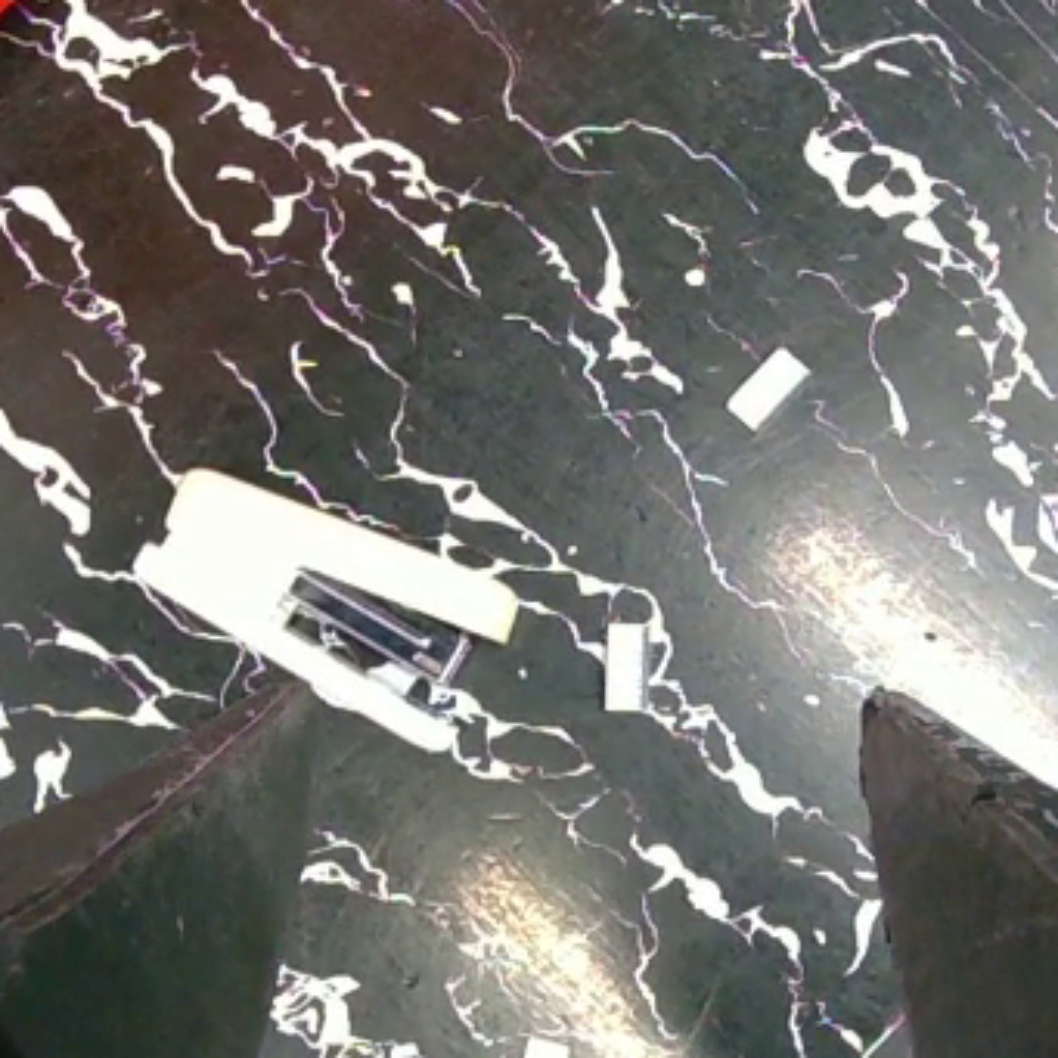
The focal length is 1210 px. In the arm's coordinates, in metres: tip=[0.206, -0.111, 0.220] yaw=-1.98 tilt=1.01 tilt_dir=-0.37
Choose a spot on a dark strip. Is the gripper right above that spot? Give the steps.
Dark strip: pixel (339, 615)
Spot straight below the gripper: (626, 724)
Gap right in the image: about -0.083 m
Gap up in the image: about 0.030 m
Image right, in the arm's axes = (cos(yaw), sin(yaw)) = (cos(-1.98), sin(-1.98)) = (-0.398, -0.917)
Image up, in the arm's axes = (-sin(yaw), cos(yaw)) = (0.917, -0.398)
Move = gap right * image right + gap up * image up = -0.083 * (-0.398, -0.917) + 0.030 * (0.917, -0.398) = (0.061, 0.064) m
Target = tip + move = (0.206, -0.111) + (0.061, 0.064) = (0.267, -0.047) m
Length of the move = sqrt(0.061^2 + 0.064^2) = 0.088 m
Lined up (within 0.02 m)? 0.088 >= 0.02, so no
